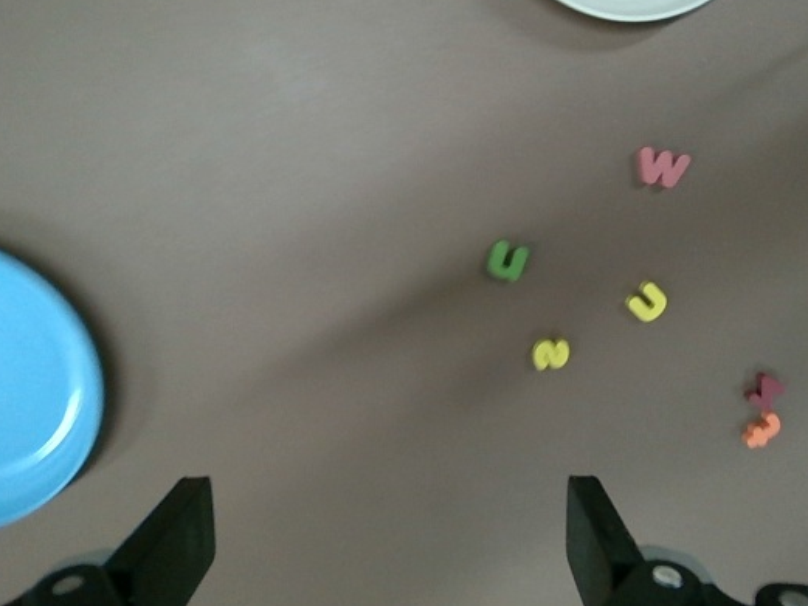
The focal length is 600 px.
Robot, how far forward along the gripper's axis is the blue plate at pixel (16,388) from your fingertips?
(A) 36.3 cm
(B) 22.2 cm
B
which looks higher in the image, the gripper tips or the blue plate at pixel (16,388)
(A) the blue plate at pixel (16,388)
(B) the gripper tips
A
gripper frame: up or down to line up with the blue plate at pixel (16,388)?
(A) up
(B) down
B
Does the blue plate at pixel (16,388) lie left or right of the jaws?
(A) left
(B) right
A
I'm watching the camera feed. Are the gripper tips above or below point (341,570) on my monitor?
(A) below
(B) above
B
